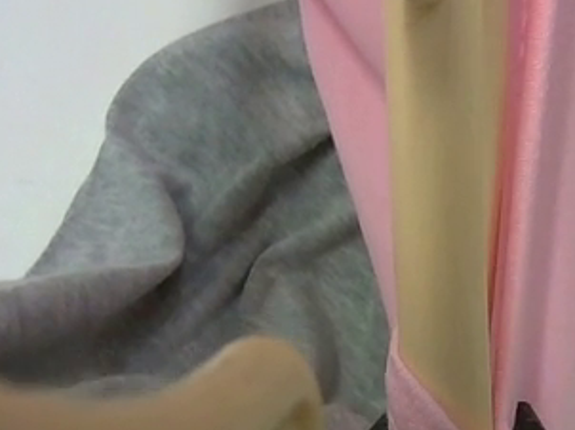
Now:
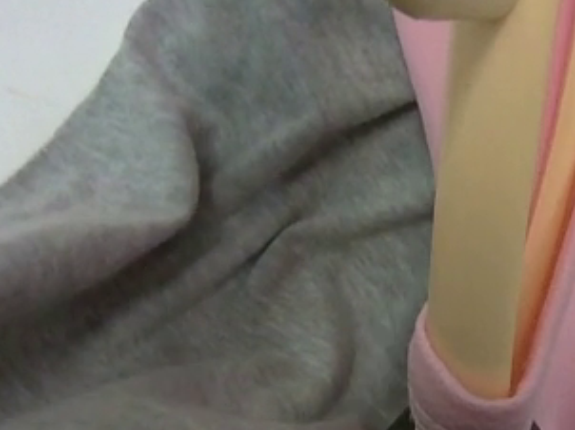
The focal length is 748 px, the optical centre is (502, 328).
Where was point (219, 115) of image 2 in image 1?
[191, 174]
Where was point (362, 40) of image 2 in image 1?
[287, 85]
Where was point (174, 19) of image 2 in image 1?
[142, 104]
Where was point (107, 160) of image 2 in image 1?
[108, 228]
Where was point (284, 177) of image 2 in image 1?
[251, 212]
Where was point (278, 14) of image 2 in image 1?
[219, 82]
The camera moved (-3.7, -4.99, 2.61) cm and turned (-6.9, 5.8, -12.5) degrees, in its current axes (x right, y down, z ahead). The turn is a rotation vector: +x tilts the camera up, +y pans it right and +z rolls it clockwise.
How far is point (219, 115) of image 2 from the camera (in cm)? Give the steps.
In image 1: (191, 174)
Lens distortion: small
Corrected for the turn = (191, 174) rotated by (6.9, -5.8, 12.5) degrees = (139, -11)
Parallax in y = -11 − 115 = -126 px
Pixels from centre = -11 − 328 = -339 px
Depth = (focal length × move down − pixels from centre × move ahead) ÷ parallax = (748 × (-4.99) − (-339) × 2.61) ÷ (-126) = (-3732.52 − (-884.79)) ÷ (-126) = -2847.73 ÷ (-126) = 22.6 cm
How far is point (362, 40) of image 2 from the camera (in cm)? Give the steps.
In image 1: (287, 85)
Lens distortion: small
Corrected for the turn = (287, 85) rotated by (6.9, -5.8, 12.5) degrees = (263, -83)
Parallax in y = -83 − 40 = -123 px
Pixels from centre = -83 − 328 = -411 px
Depth = (focal length × move down − pixels from centre × move ahead) ÷ parallax = (748 × (-4.99) − (-411) × 2.61) ÷ (-123) = (-3732.52 − (-1072.71)) ÷ (-123) = -2659.81 ÷ (-123) = 21.6 cm
